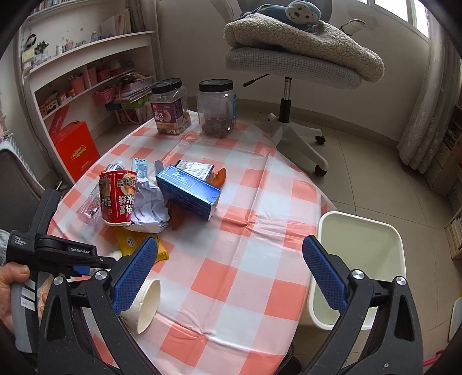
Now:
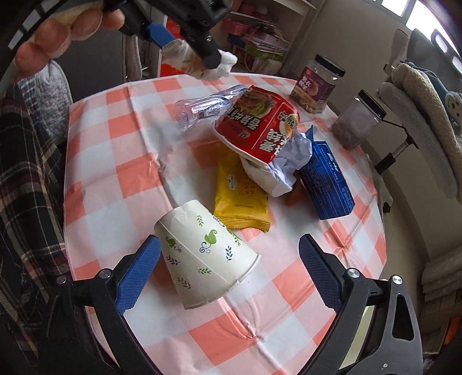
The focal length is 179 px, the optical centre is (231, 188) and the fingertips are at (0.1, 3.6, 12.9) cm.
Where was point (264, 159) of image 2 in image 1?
[124, 220]
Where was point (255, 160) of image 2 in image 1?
[122, 224]
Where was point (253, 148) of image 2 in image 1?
[118, 216]
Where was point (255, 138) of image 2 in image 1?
[115, 210]
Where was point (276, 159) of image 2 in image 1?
[142, 208]
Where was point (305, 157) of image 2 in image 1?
[156, 192]
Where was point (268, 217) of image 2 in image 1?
[163, 248]
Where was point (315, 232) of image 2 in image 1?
[210, 233]
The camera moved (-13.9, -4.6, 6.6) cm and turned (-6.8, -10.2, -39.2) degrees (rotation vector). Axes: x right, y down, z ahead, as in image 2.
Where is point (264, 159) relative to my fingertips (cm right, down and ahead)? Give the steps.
Match in image 1: (124, 220)
Lens distortion: too large to triangulate
Estimated depth ≈ 18.5 cm
Right of the camera = (x - centre x) · depth / focal length = (264 - 231) · 18.5 / 179 = 3.4 cm
Down from the camera = (y - centre y) · depth / focal length = (159 - 188) · 18.5 / 179 = -3.0 cm
Offset = (right, down, depth) - fingertips = (3.4, -3.0, 18.5) - (0.1, 3.6, 12.9) = (3.3, -6.6, 5.6) cm
Is that point where the fingertips would close? no
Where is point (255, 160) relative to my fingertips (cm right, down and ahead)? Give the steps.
Match in image 1: (122, 224)
Lens distortion: too large to triangulate
Estimated depth ≈ 18.8 cm
Right of the camera = (x - centre x) · depth / focal length = (255 - 231) · 18.8 / 179 = 2.5 cm
Down from the camera = (y - centre y) · depth / focal length = (160 - 188) · 18.8 / 179 = -2.9 cm
Offset = (right, down, depth) - fingertips = (2.5, -2.9, 18.8) - (0.1, 3.6, 12.9) = (2.4, -6.5, 5.9) cm
Is that point where the fingertips would close? no
